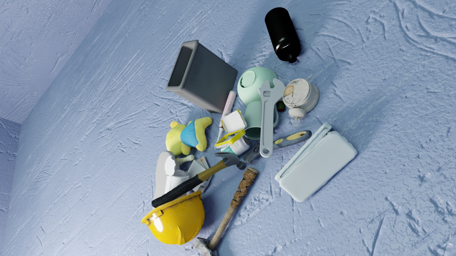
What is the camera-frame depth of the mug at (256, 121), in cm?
103.3
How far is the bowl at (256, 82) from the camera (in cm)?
110.9
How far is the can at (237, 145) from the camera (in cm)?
107.6
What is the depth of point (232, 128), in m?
1.030
